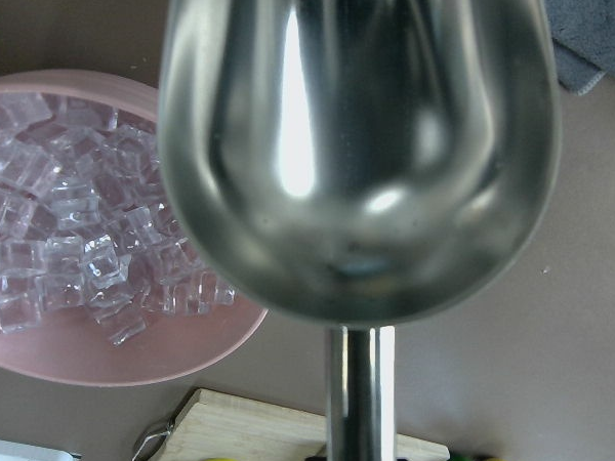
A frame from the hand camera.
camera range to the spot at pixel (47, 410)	47.6 centimetres
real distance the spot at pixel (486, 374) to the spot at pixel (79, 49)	47.3 centimetres
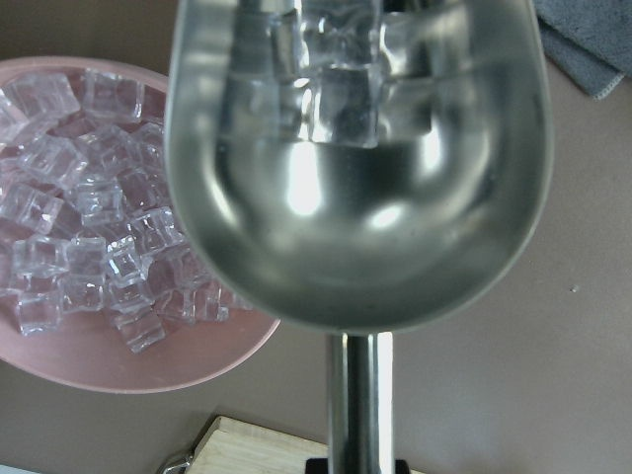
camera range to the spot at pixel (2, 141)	23.1 centimetres
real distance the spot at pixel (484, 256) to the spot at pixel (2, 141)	23.7 centimetres
